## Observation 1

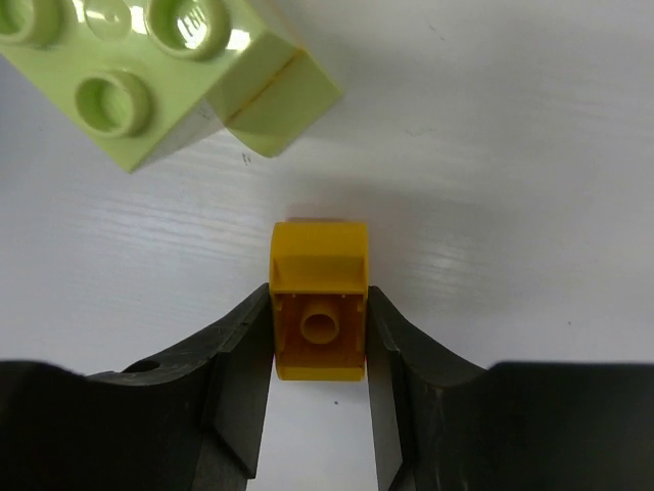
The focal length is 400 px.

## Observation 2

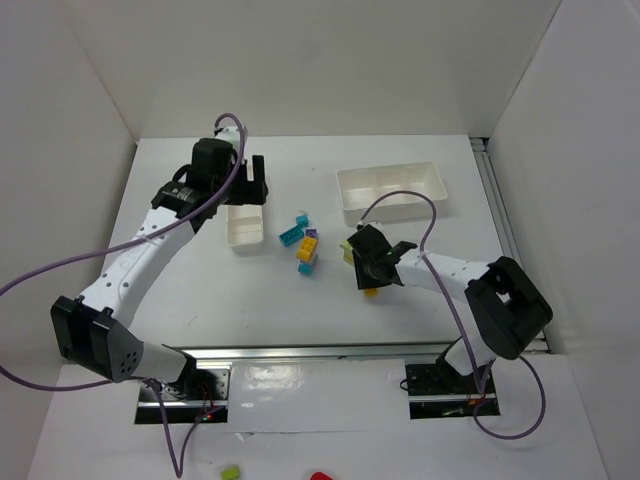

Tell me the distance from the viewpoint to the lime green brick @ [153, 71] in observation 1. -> About 5.6 cm.
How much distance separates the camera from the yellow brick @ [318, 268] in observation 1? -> About 12.8 cm.
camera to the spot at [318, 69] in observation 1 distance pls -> I'd estimate 11.2 cm.
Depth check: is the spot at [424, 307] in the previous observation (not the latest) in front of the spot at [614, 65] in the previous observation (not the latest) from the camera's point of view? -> Nope.
